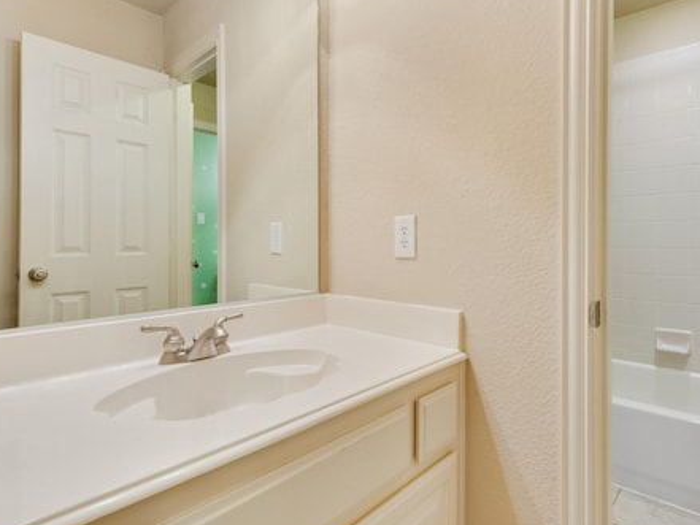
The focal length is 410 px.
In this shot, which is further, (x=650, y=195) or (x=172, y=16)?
(x=650, y=195)

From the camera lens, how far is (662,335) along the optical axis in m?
1.89

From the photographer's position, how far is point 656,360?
191 cm

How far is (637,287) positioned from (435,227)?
64.7 inches

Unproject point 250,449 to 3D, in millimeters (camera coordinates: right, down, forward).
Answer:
(-125, 245, 571)

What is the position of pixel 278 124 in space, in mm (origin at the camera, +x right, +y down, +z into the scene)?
(-211, -433, 1303)

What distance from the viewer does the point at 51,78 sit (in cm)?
93

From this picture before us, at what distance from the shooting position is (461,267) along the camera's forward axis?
0.97 m

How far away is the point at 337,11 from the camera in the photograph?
128 centimetres

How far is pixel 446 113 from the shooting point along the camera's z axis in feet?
3.22

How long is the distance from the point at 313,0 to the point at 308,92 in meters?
0.29

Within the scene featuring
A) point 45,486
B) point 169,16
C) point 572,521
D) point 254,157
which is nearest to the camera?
point 45,486

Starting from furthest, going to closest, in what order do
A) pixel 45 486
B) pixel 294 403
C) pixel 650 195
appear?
pixel 650 195 → pixel 294 403 → pixel 45 486

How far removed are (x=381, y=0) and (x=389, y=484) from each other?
122cm

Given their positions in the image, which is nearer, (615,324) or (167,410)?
(167,410)

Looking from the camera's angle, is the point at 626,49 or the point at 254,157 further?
the point at 626,49

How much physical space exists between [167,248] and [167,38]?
1.70ft

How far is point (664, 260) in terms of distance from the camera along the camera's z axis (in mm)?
1880

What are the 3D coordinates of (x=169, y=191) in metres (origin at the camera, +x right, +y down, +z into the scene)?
(-0.44, -0.18, 1.10)

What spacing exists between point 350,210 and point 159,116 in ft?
1.77

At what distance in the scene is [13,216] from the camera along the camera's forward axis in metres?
0.90

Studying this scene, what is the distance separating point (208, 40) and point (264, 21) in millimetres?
204

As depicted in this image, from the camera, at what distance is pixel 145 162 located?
1054 mm
